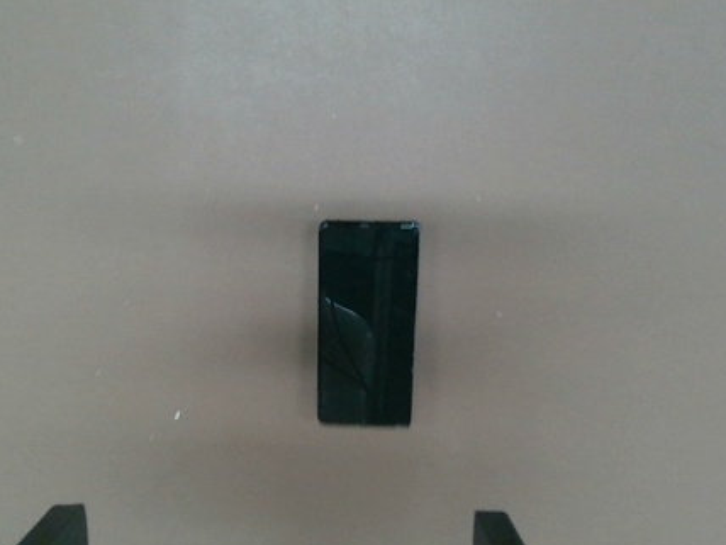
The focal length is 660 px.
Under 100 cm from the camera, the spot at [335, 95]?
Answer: Yes.
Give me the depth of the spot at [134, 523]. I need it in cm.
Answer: Maybe 52.9 cm.
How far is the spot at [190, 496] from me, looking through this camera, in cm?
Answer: I'd estimate 52.4 cm.
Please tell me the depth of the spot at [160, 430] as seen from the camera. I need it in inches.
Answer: Roughly 20.1 in from the viewpoint.
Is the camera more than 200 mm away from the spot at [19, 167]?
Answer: Yes.
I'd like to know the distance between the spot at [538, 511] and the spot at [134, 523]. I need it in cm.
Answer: Looks like 33.1 cm.
